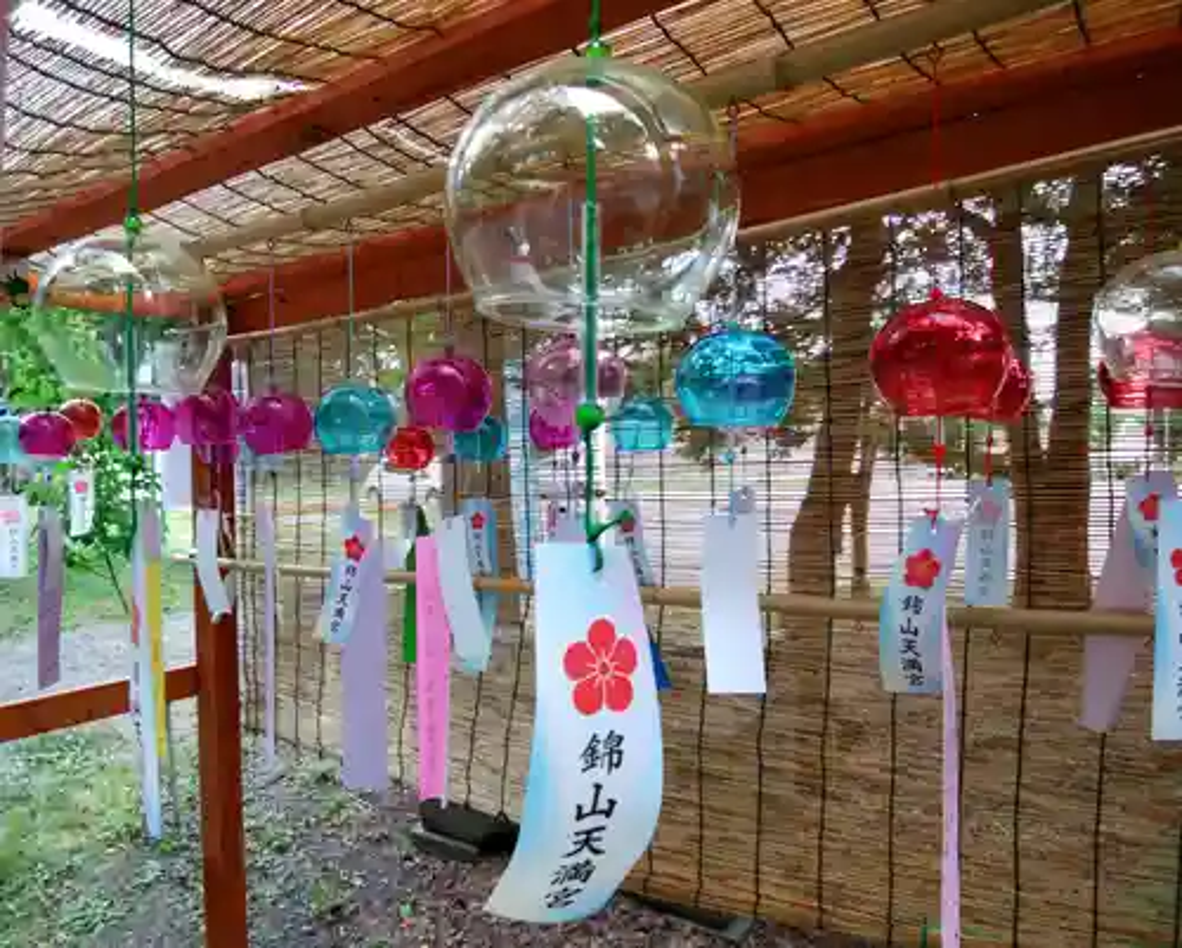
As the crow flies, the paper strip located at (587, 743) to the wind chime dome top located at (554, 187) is 16.7 cm.
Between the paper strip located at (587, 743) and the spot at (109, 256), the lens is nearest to the paper strip located at (587, 743).
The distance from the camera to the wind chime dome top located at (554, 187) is 41.8 cm.
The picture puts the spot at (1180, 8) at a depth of 57.8 cm.
